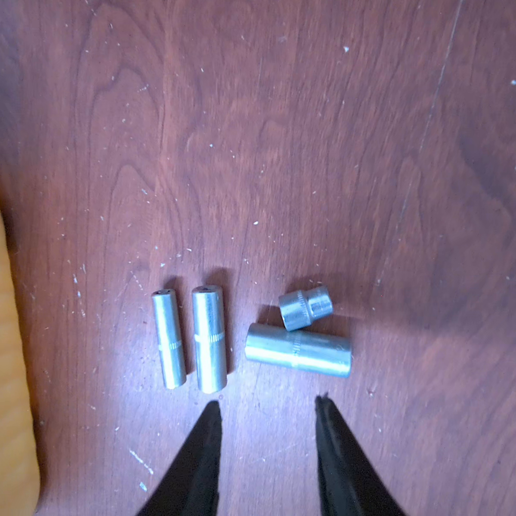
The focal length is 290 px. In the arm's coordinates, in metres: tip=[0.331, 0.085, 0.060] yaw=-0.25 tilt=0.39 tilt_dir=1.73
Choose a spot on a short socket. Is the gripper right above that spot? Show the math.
Short socket: pixel (305, 307)
Spot straight below the gripper: (290, 368)
Error right in the picture: about 0.007 m
Error up in the picture: about 0.026 m
Picture right, in the arm's axes = (cos(yaw), sin(yaw)) = (cos(-0.25), sin(-0.25)) = (0.969, -0.247)
Picture up, in the arm's axes = (-sin(yaw), cos(yaw)) = (0.247, 0.969)
Move = error right * picture right + error up * picture up = 0.007 * (0.969, -0.247) + 0.026 * (0.247, 0.969) = (0.013, 0.023) m
New position = tip + move = (0.331, 0.085) + (0.013, 0.023) = (0.344, 0.108) m
Distance to move = sqrt(0.013^2 + 0.023^2) = 0.026 m
Lined up (within 0.02 m)? 0.026 >= 0.02, so no
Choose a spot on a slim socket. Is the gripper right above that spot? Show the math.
Slim socket: pixel (164, 298)
Spot straight below the gripper: (290, 368)
Error right in the picture: about -0.063 m
Error up in the picture: about 0.025 m
Picture right, in the arm's axes = (cos(yaw), sin(yaw)) = (cos(-0.25), sin(-0.25)) = (0.969, -0.247)
Picture up, in the arm's axes = (-sin(yaw), cos(yaw)) = (0.247, 0.969)
Move = error right * picture right + error up * picture up = -0.063 * (0.969, -0.247) + 0.025 * (0.247, 0.969) = (-0.055, 0.040) m
New position = tip + move = (0.331, 0.085) + (-0.055, 0.040) = (0.276, 0.125) m
Distance to move = sqrt((-0.055)^2 + 0.040^2) = 0.068 m
Lined up (within 0.02 m)? 0.068 >= 0.02, so no
